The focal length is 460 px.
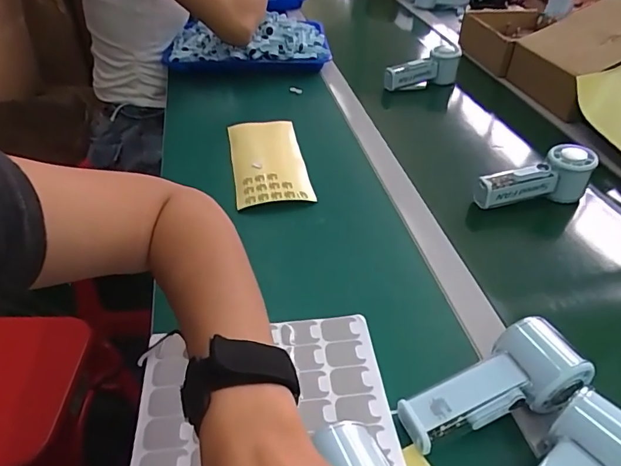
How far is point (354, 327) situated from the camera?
1.403 ft

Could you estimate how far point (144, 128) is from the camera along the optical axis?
950 millimetres

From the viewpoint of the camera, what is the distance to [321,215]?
1.960 feet

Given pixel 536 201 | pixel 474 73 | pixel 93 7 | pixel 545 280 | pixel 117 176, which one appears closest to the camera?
pixel 117 176

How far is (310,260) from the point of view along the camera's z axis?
0.607 metres

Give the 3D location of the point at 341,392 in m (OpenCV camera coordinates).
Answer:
(0.025, 0.132, 0.379)

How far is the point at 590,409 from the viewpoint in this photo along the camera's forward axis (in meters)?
0.333

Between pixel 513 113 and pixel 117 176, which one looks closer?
pixel 117 176

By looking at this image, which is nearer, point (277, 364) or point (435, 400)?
point (277, 364)

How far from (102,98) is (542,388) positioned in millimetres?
924

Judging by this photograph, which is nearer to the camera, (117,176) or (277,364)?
(277,364)

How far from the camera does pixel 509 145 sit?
93.6cm

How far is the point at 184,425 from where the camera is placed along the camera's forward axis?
355mm

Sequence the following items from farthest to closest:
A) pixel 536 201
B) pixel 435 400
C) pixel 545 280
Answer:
pixel 536 201
pixel 545 280
pixel 435 400

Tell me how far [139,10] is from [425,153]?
620 millimetres

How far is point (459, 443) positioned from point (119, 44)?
2.813 ft

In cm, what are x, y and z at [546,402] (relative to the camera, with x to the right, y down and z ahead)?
(19.0, 13.7, 37.0)

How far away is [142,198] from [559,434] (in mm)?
348

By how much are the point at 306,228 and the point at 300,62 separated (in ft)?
1.448

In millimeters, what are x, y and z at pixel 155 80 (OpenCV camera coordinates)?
(-309, -303, 913)

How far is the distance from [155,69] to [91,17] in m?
0.137

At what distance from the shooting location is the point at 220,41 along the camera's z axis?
860mm

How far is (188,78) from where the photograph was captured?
0.907 meters
